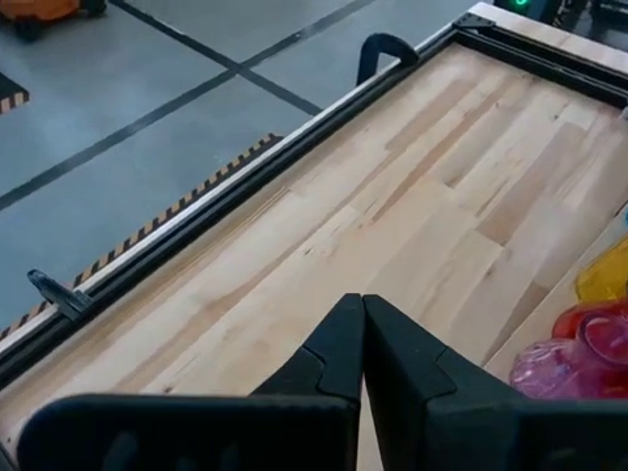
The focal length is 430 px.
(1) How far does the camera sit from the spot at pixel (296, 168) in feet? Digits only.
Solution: 1.8
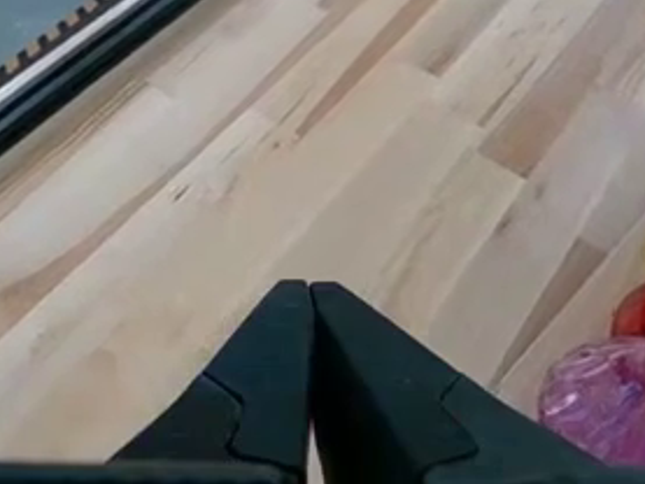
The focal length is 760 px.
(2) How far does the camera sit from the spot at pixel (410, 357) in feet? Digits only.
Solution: 0.3
